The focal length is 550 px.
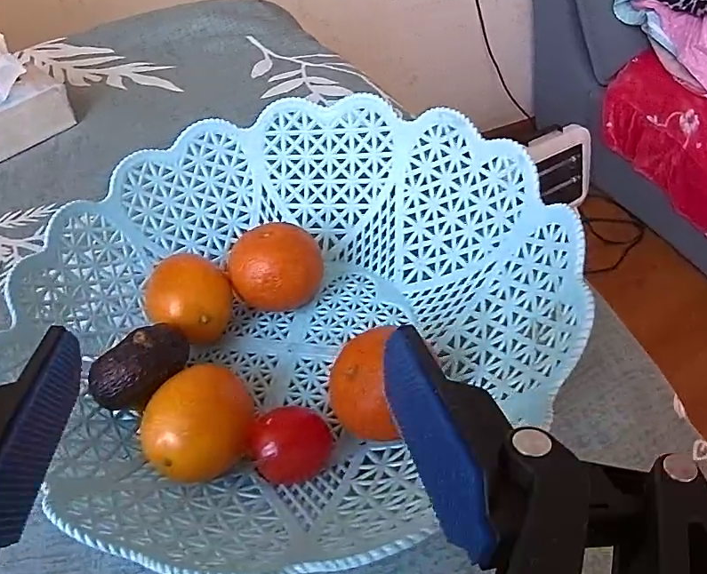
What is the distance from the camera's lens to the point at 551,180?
1300mm

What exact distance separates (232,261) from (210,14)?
16.48 inches

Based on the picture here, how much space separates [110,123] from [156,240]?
0.671ft

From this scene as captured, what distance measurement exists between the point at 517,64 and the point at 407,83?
0.381 metres

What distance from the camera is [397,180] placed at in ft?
0.808

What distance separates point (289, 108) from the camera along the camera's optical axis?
25.2 cm

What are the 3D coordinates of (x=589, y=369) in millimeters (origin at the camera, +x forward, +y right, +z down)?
(196, 92, 34)

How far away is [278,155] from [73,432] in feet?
0.525

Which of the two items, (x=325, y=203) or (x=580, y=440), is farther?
(x=325, y=203)

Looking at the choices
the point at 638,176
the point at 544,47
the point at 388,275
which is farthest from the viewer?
the point at 544,47

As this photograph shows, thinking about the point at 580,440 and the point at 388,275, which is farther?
the point at 388,275

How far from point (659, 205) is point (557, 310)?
129.2cm

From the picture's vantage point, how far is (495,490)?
7.9 centimetres

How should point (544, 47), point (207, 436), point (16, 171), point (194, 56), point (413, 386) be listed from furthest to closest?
1. point (544, 47)
2. point (194, 56)
3. point (16, 171)
4. point (207, 436)
5. point (413, 386)

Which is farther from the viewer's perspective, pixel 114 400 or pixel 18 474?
pixel 114 400

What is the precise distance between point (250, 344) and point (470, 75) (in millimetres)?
1438

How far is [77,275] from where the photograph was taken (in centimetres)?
21.7

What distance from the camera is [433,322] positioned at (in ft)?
0.723

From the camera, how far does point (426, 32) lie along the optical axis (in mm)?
1332

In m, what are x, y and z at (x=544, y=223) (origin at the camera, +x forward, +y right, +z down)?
(0.188, 0.069, -0.020)

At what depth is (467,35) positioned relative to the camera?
138.5 cm

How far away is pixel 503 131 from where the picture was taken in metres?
1.615

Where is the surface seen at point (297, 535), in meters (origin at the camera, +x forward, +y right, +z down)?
(0.145, -0.012, 0.071)
